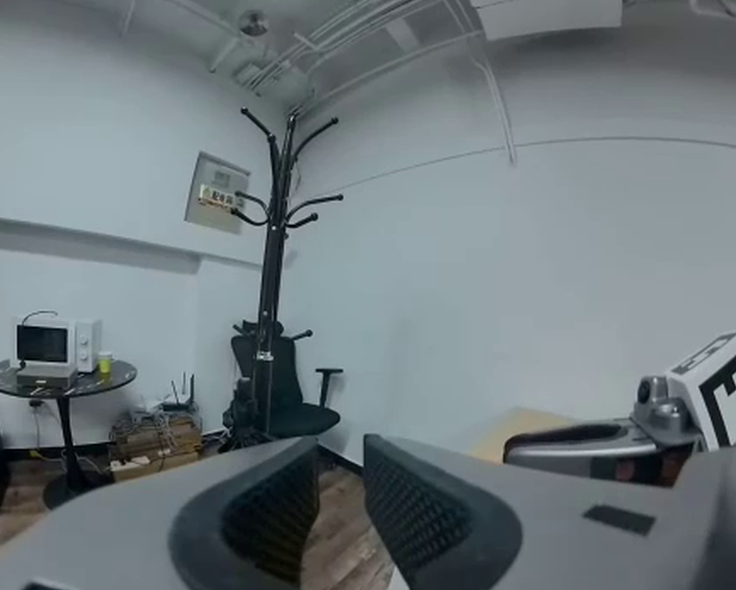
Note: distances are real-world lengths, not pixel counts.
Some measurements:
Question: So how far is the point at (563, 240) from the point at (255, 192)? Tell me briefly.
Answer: Around 2.12 m, point to point.

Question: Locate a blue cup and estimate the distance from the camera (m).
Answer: I can't see the blue cup here.

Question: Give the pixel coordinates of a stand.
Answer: (272, 272)

